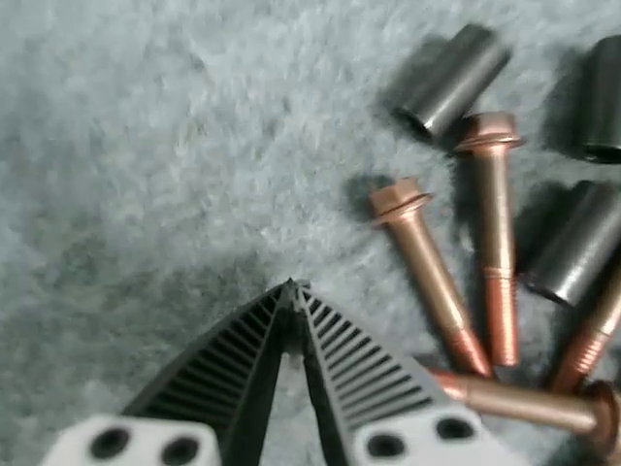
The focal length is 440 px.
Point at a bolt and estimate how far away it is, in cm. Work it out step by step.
Pixel: (427, 277)
Edges: (391, 185), (486, 375)
Size in the image = √((486 - 391)² + (375 - 185)²) = 212 px
True size ≈ 6.2 cm
Distance from the camera = focal length × true size / size in the image = 440 × 6.2 / 212 = 12.9 cm
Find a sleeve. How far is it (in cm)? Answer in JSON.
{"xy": [455, 79], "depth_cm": 12.6}
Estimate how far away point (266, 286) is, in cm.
14.0
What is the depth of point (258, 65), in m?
0.146
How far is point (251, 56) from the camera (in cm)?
14.7
